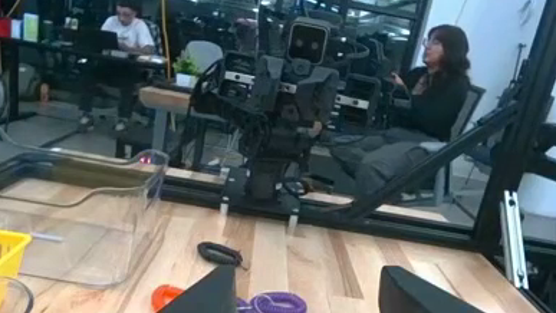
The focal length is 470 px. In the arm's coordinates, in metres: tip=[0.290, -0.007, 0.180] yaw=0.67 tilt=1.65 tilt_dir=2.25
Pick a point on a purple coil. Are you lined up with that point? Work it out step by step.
Purple coil: pixel (280, 305)
Where the gripper would land if lowered straight down: below the picture
Error right in the picture ≈ 0.025 m
Error up in the picture ≈ 0.340 m
Picture right, in the arm's axes = (cos(yaw), sin(yaw)) = (cos(0.67), sin(0.67)) = (0.784, 0.621)
Picture up, in the arm's axes = (-sin(yaw), cos(yaw)) = (-0.621, 0.784)
Move = error right × picture right + error up × picture up = 0.025 × (0.784, 0.621) + 0.340 × (-0.621, 0.784) = (-0.192, 0.282) m
New position = tip + move = (0.290, -0.007) + (-0.192, 0.282) = (0.098, 0.275) m
Distance to move = √((-0.192)² + 0.282²) = 0.341 m
Lined up (within 0.02 m)? 0.341 ≥ 0.02, so no
